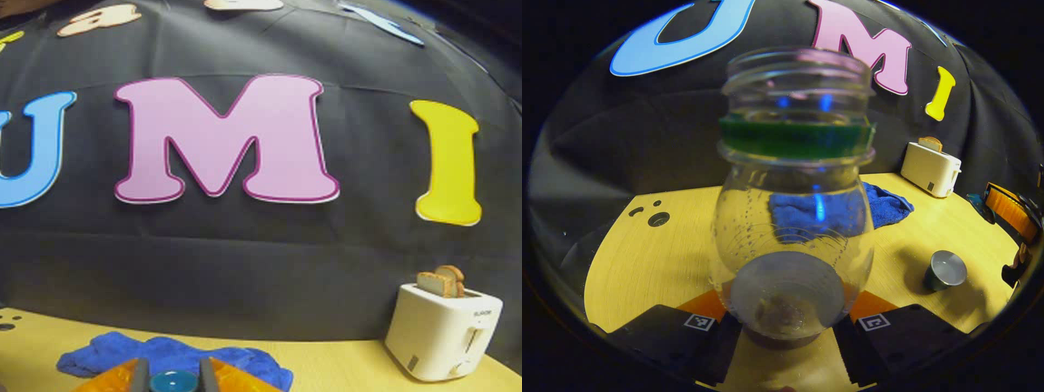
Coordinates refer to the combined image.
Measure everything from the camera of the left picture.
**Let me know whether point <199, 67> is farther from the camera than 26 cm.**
yes

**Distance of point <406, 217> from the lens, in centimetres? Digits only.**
50.3

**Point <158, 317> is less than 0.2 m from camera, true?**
no

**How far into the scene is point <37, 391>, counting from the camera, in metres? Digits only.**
0.208

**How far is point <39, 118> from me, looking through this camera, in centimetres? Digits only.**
48.7

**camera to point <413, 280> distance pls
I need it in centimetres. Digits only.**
50.3

